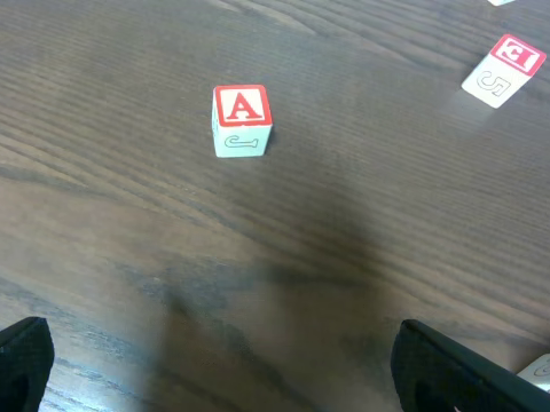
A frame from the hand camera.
- required end effector move to reach the white block located at (241, 112): Right: 1.2cm, up: 2.8cm, forward: 13.6cm.
